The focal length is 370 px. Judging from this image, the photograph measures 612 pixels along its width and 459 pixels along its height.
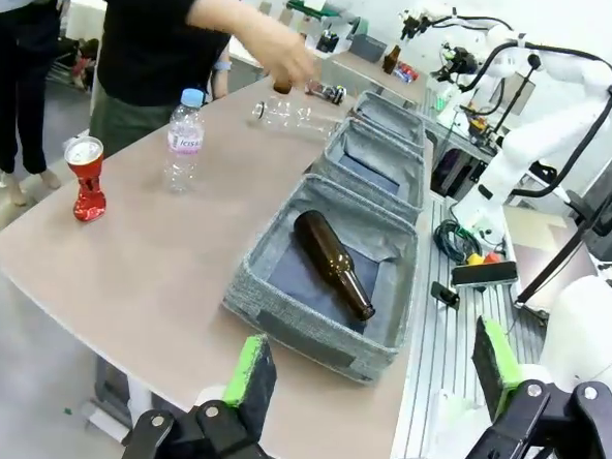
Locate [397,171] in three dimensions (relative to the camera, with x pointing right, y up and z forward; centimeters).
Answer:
(22.8, 14.6, 90.9)

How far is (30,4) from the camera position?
2.800ft

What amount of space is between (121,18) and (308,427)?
826 mm

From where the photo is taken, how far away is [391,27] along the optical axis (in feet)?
10.366

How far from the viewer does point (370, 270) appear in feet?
2.046

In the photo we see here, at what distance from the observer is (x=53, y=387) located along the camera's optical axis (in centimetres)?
99.7

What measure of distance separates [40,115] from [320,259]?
4.922 ft

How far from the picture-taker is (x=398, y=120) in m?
1.187

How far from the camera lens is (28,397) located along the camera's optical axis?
925 mm

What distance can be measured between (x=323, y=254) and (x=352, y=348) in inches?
6.54

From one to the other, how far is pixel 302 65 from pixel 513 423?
1.940ft

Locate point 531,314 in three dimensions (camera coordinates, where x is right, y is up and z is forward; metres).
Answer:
(0.675, -0.252, 0.958)

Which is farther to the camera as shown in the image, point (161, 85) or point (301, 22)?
point (301, 22)

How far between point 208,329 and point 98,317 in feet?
0.451

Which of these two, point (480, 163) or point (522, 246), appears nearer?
point (522, 246)

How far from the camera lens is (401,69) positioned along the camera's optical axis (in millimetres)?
2428

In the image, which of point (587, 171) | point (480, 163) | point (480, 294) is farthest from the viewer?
point (587, 171)

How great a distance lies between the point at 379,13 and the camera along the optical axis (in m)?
3.118

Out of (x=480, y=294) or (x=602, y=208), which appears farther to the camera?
(x=480, y=294)

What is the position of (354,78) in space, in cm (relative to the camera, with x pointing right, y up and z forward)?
(28.3, 89.6, 208.1)

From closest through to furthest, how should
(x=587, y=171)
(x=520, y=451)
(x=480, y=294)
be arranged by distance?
1. (x=520, y=451)
2. (x=480, y=294)
3. (x=587, y=171)

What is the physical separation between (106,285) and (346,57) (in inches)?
88.64

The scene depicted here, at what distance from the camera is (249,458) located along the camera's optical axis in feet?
0.244
